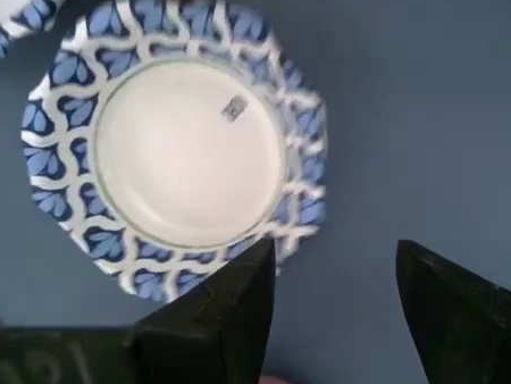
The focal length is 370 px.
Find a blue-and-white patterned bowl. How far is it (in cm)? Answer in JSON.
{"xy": [141, 34], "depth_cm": 21.8}
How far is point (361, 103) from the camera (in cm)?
24.0
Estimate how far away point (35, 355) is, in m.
0.035
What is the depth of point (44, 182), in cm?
22.3
